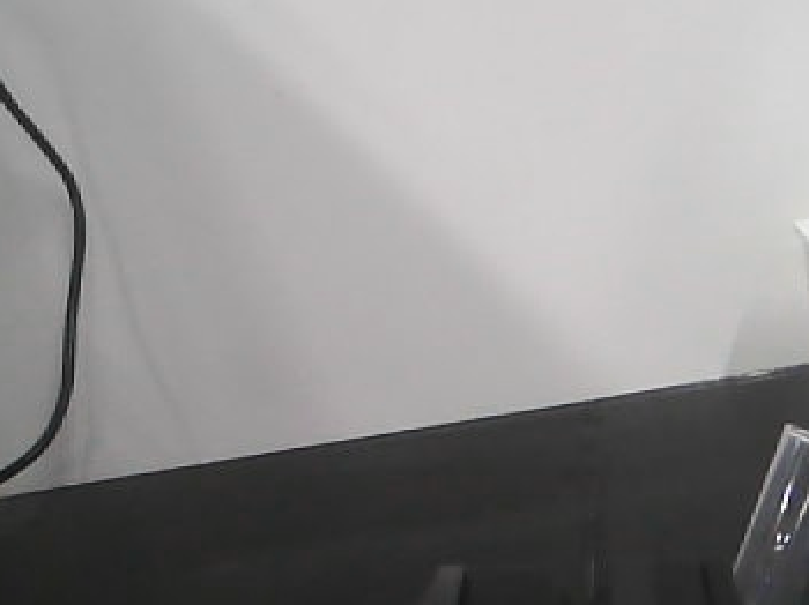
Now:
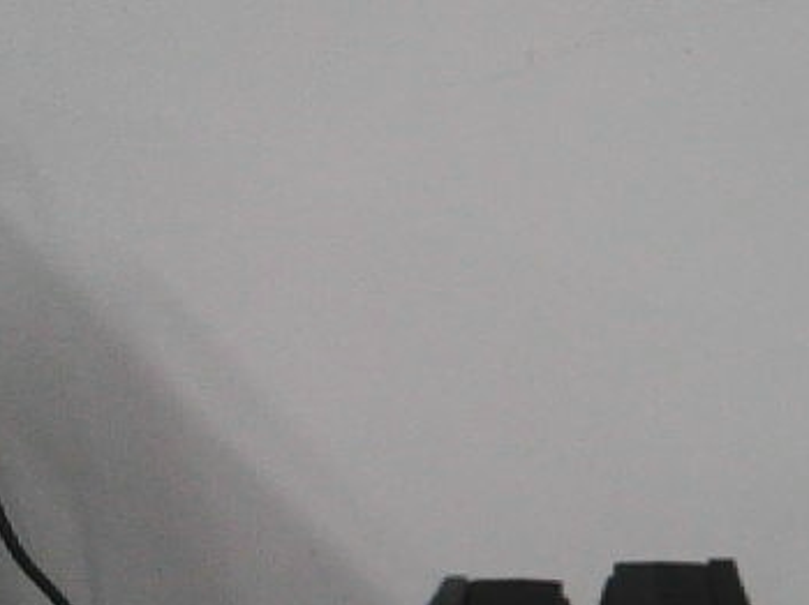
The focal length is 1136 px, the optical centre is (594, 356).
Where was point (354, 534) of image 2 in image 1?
[315, 70]
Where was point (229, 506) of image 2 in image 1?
[194, 51]
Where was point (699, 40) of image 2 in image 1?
out of view
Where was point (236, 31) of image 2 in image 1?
out of view
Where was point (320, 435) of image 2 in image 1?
out of view
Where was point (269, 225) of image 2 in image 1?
out of view
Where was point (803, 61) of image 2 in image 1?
out of view
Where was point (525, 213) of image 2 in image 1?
out of view
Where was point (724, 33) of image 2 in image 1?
out of view
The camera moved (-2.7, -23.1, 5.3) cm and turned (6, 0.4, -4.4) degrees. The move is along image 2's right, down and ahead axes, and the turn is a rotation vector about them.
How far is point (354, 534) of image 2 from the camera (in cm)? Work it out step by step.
In image 1: (315, 70)
Lens distortion: small
Corrected for the turn = (315, 70) rotated by (-6, -0.4, 4.4) degrees = (330, 173)
Disparity in y = 173 - 534 = -361 px
Pixels from centre = 173 - 356 = -183 px
Depth = (focal length × move down - pixels from centre × move ahead) / disparity = (1136 × (-23.1) - (-183) × 5.3) / (-361) = (-26241.6 - (-969.9)) / (-361) = -25271.7 / (-361) = 70.0 cm
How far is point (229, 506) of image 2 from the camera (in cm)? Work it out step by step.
In image 1: (194, 51)
Lens distortion: small
Corrected for the turn = (194, 51) rotated by (-6, -0.4, 4.4) degrees = (214, 146)
Disparity in y = 146 - 506 = -360 px
Pixels from centre = 146 - 356 = -210 px
Depth = (focal length × move down - pixels from centre × move ahead) / disparity = (1136 × (-23.1) - (-210) × 5.3) / (-360) = (-26241.6 - (-1113)) / (-360) = -25128.6 / (-360) = 69.8 cm
